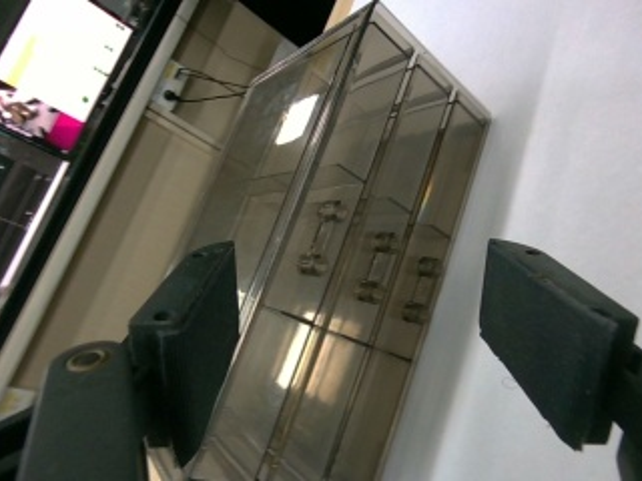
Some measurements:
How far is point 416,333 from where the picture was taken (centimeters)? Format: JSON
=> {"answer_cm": 23.0}
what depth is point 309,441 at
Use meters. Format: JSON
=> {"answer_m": 0.196}
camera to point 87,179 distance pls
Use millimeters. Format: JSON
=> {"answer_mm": 938}
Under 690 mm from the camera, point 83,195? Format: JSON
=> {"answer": false}
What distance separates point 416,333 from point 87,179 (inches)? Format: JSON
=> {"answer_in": 36.1}
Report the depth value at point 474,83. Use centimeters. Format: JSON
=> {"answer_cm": 28.9}
